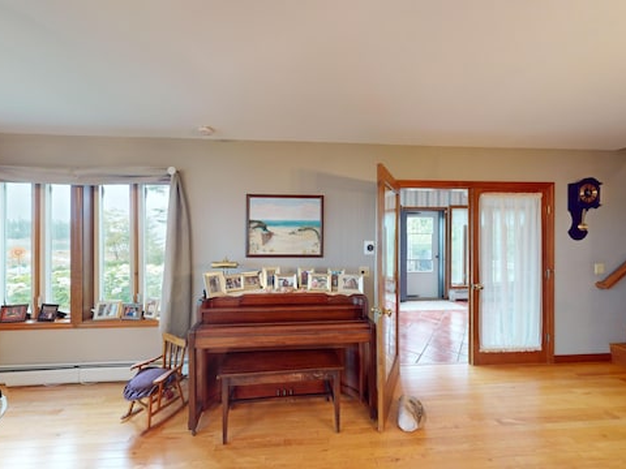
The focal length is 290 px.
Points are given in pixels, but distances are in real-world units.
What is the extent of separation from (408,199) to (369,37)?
5.66 m

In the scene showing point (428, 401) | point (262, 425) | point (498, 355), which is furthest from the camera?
point (498, 355)

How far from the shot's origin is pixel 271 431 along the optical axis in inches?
84.4

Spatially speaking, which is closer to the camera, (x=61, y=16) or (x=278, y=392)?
(x=61, y=16)

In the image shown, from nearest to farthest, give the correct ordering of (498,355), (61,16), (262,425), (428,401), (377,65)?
1. (61,16)
2. (377,65)
3. (262,425)
4. (428,401)
5. (498,355)

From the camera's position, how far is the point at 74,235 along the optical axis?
2.72 m

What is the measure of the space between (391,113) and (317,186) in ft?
3.38

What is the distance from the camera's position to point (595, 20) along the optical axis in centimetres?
141

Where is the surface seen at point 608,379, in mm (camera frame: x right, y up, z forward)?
(2880, -1428, 3054)

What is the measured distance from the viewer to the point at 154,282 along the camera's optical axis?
9.70ft

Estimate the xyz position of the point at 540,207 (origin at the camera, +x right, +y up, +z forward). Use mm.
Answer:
(2538, 302, 3450)

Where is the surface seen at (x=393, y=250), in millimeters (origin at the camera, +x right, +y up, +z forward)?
(757, -157, 2869)

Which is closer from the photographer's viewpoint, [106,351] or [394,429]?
[394,429]

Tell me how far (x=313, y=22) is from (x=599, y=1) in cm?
120

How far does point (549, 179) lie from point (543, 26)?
2588mm

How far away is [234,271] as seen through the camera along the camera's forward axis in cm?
294

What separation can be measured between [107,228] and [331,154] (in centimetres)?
246

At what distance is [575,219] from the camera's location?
11.3 ft

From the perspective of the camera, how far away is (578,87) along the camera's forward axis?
2026 millimetres

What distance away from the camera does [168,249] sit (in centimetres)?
276

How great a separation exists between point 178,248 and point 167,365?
1.10m

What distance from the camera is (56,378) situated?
2654mm

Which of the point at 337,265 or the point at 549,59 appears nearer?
the point at 549,59
